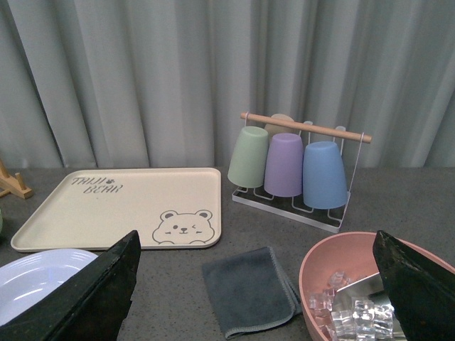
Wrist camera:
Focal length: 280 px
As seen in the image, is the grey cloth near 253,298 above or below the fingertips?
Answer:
Below.
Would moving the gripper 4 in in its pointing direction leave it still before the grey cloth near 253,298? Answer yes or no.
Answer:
Yes.
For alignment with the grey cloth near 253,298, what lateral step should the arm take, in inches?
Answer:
1.1 in right.
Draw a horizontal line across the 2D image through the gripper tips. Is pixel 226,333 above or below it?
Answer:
Below.
